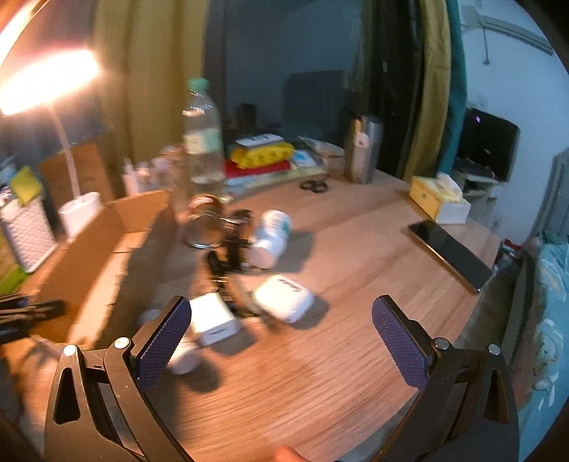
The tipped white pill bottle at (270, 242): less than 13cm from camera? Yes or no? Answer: No
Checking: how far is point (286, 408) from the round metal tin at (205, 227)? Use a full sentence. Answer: The estimated distance from the round metal tin at (205, 227) to point (286, 408) is 23.3cm.
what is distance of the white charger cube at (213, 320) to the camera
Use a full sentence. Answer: The z-distance from the camera to the white charger cube at (213, 320) is 17.3cm.
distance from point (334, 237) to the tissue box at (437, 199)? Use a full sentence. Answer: distance from point (334, 237) to the tissue box at (437, 199) is roughly 22.4cm
